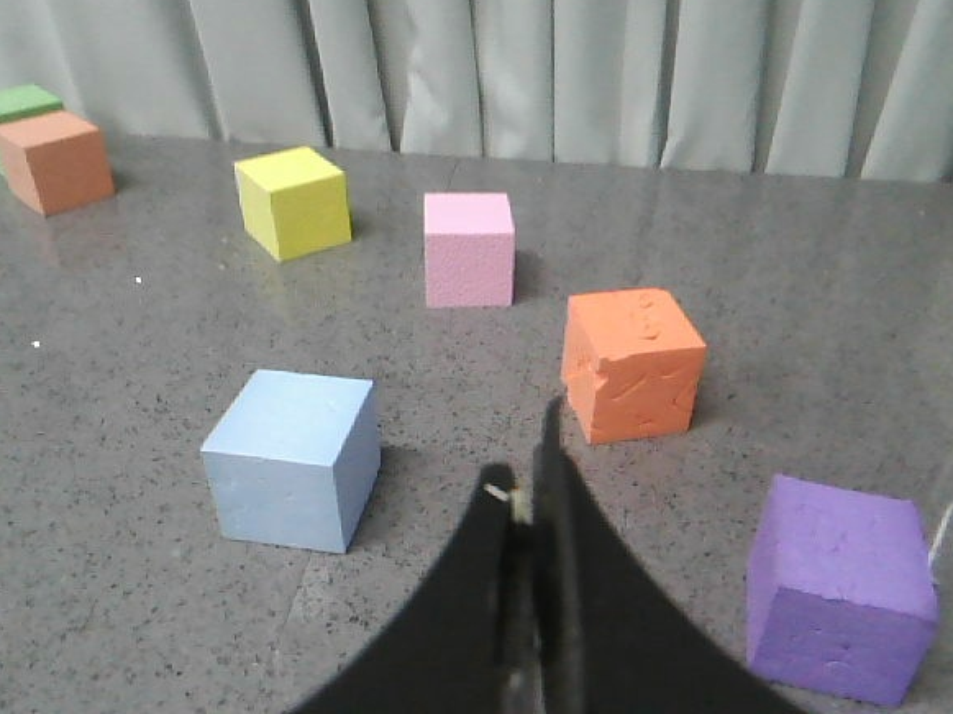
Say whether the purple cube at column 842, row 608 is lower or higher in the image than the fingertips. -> Lower
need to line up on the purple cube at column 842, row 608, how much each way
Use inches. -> Right by 4.6 inches / down by 5.6 inches
